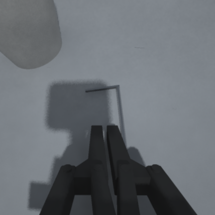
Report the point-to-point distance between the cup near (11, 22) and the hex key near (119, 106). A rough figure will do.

11 centimetres

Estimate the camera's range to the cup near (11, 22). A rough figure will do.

13 centimetres

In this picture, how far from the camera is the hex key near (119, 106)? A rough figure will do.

15 centimetres

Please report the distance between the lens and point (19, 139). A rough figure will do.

15 centimetres

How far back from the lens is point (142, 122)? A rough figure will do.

14 centimetres

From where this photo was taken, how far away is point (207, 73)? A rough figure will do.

16 centimetres

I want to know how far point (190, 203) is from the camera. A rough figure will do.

11 centimetres

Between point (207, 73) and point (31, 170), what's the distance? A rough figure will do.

16 centimetres

